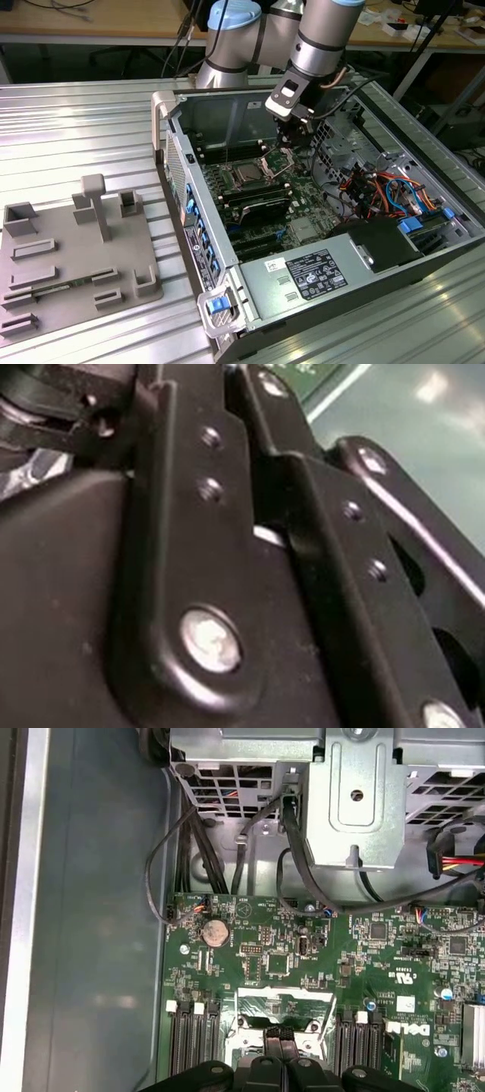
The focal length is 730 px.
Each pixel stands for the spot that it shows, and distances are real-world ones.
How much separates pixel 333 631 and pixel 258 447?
0.125ft

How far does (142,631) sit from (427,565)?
63 millimetres

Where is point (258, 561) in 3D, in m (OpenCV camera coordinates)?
(0.002, 0.002, 0.086)

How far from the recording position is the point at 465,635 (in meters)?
0.117

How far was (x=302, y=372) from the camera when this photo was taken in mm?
246

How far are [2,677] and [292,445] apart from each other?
7.0 centimetres

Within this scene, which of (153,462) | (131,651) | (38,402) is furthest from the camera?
(38,402)

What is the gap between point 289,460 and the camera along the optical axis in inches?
4.38

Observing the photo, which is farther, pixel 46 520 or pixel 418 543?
pixel 418 543

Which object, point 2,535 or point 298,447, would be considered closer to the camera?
point 2,535

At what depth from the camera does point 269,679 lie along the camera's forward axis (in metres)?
0.082

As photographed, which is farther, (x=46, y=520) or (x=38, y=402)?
(x=38, y=402)

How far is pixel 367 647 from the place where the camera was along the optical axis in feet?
0.280

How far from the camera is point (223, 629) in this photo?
0.242ft

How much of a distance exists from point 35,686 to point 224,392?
0.263 ft

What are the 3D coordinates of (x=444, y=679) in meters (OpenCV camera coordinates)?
(0.022, 0.015, 0.088)

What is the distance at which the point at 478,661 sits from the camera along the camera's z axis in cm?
11.5

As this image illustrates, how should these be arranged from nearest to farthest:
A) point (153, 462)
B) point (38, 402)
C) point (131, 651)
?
point (131, 651) → point (153, 462) → point (38, 402)

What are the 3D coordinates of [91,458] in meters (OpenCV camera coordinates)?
(-0.025, -0.014, 0.119)

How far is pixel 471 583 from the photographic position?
117mm

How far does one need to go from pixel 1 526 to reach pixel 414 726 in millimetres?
46

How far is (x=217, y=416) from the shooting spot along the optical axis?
0.105 metres
